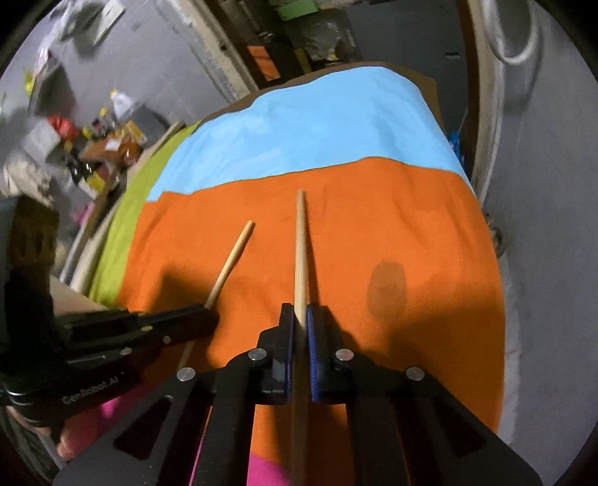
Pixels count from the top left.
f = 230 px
(1) For this photo, is the spot at pixel (110, 235) or the spot at pixel (189, 116) closer to the camera? Answer in a sentence.
Solution: That's the spot at pixel (110, 235).
(2) Determine whether the spot at pixel (478, 224) is positioned farther from the camera than the spot at pixel (143, 241).
Solution: no
(3) What's the length of the vector from the spot at pixel (143, 241) to the spot at pixel (110, 235)? Tell me briefly.
Solution: Close to 16.3 cm.
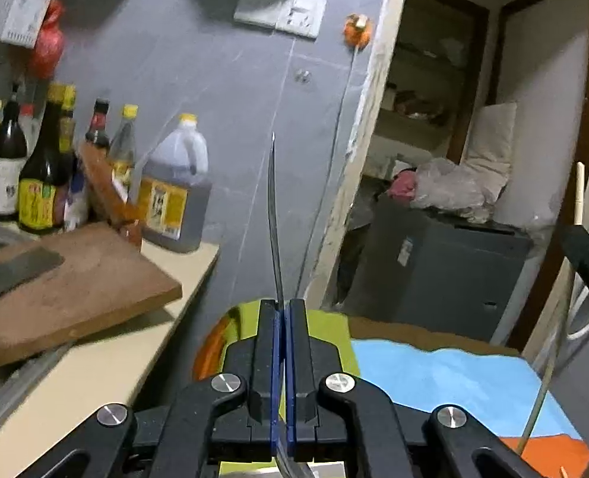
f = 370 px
(4) For this photo, is the spot at pixel (322, 92) or the spot at pixel (123, 264) closer to the camera? Answer in a sentence.
Solution: That's the spot at pixel (123, 264).
(5) Determine whether the spot at pixel (59, 1) is positioned farther from the camera than the spot at pixel (449, 88).
Solution: no
(6) What's the length of the vector from the spot at pixel (348, 260) to the spot at pixel (322, 92)? Tell me briefly.
Solution: Close to 121.9 cm.
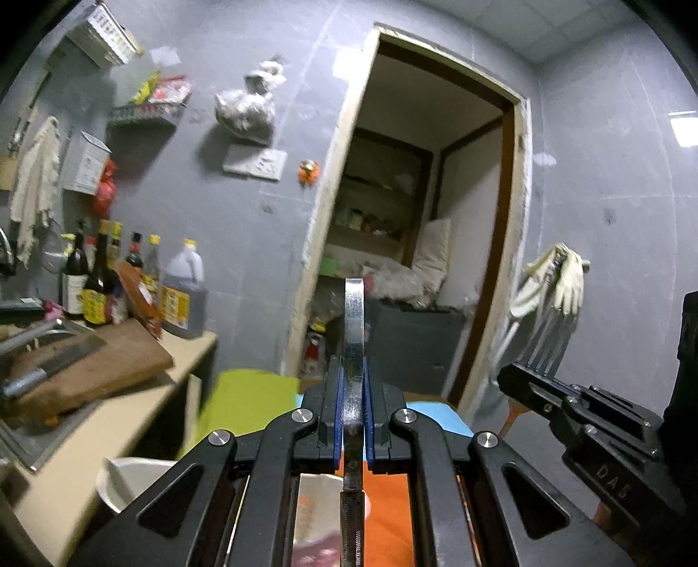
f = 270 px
(7) For this photo, is the spot at pixel (503, 192) or the spot at pixel (468, 219) closer to the camera? Answer in a sentence.
Solution: That's the spot at pixel (503, 192).
(8) Determine whether the spot at pixel (216, 436) is positioned farther from the camera than the spot at pixel (323, 268).
Solution: no
(9) What's the length of the vector from the spot at pixel (216, 436) to the spot at pixel (384, 409)? Tell me briefly.
Solution: Close to 5.5 cm.
